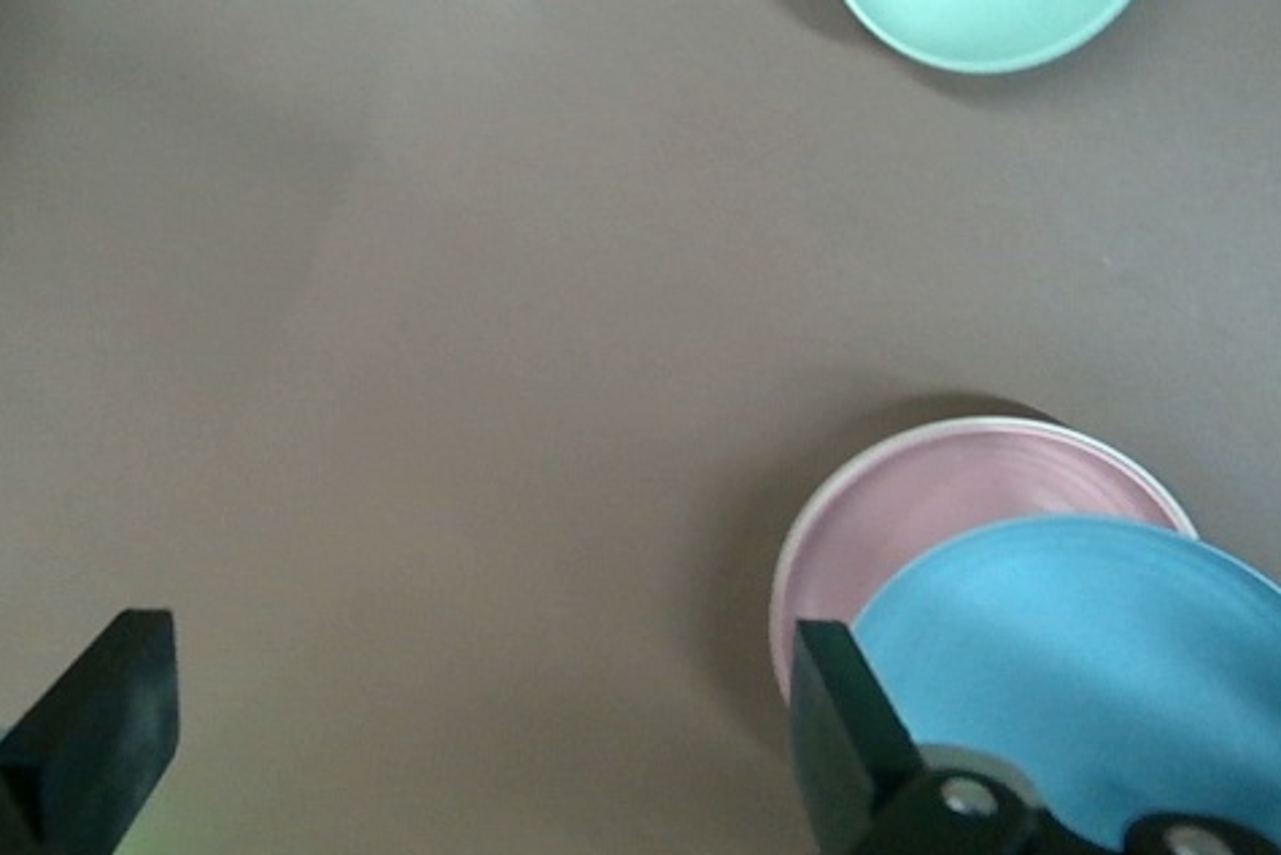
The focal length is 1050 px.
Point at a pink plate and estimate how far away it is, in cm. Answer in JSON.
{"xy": [947, 478], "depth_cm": 48.7}
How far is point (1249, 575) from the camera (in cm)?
36.0
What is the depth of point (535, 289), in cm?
52.4
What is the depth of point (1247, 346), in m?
0.473
